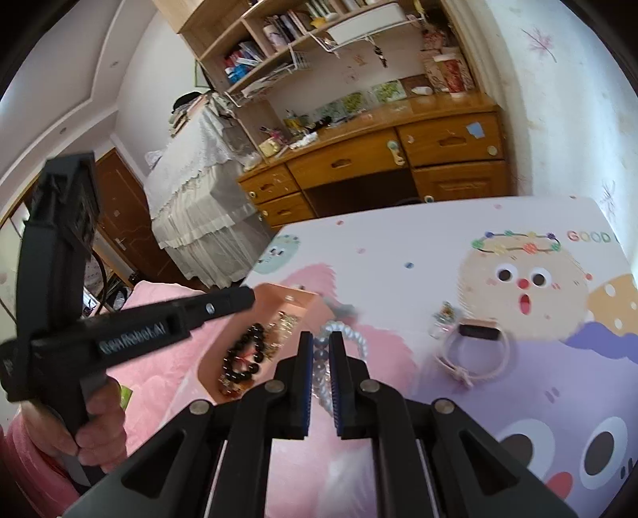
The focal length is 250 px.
Which is more close to camera, the spot at pixel <368, 104> or the cartoon-print cloth near <518, 279>?
The cartoon-print cloth near <518, 279>
Which is closer to where the photo was taken from, the spot at pixel <170, 334> or the pink watch near <474, 346>?
The spot at pixel <170, 334>
How far does the camera sit from the box near <297, 297>? [cm]
Around 32.5 centimeters
Depth estimate for the spot at pixel <303, 88>, please. [cm]
Around 109.4 centimeters
Is the spot at pixel <190, 94> farther from the camera than the spot at pixel <417, 358>, or is it the other way around?
The spot at pixel <190, 94>
